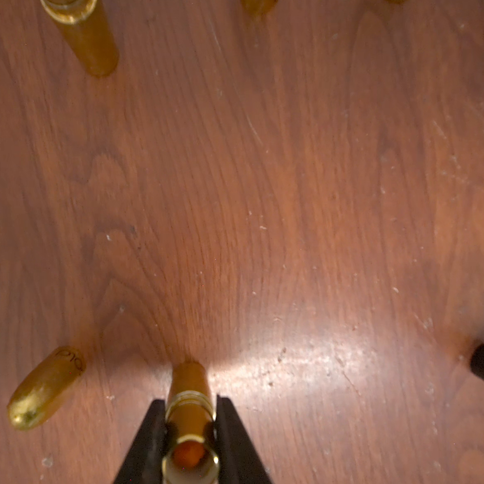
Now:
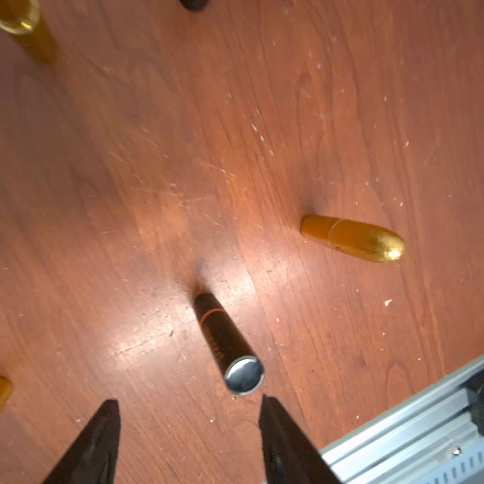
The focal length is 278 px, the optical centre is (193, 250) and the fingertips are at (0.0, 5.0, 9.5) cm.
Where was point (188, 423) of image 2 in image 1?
out of view
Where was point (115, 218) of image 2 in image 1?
[411, 206]
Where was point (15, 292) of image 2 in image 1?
[260, 259]
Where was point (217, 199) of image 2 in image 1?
out of view
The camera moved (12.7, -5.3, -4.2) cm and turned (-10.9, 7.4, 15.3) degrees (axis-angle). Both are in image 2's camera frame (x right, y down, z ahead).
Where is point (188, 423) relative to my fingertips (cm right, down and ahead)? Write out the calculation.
Match in image 1: out of view, so can't triangulate
Depth: about 22.5 cm
Right of the camera: about -0.4 cm
Down from the camera: about 13.1 cm
From the fingertips = (right, down, depth) - fingertips = (-0.4, 13.1, 22.5) - (0.0, 5.0, 9.5) = (-0.4, 8.1, 13.0) cm
Would closing now pinch that exact spot? no
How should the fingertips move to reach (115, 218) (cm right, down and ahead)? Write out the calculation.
Match in image 1: (411, 206)
Lens distortion: small
Corrected for the turn = (411, 206) rotated by (10.9, -7.4, -15.3) degrees = (345, 105)
Parallax in x = 345 - 115 = 230 px
Pixels from centre = 345 - 193 = 152 px
Depth = (focal length * move right - pixels from centre * move ahead) / parallax = (278 * 12.7 - 152 * (-4.2)) / 230 = (3530.6 - (-638.4)) / 230 = 4169 / 230 = 18.1 cm
Right of the camera: about -5.1 cm
Down from the camera: about -1.9 cm
From the fingertips = (right, down, depth) - fingertips = (-5.1, -1.9, 18.1) - (0.0, 5.0, 9.5) = (-5.1, -6.9, 8.6) cm
Would closing now pinch that exact spot? no
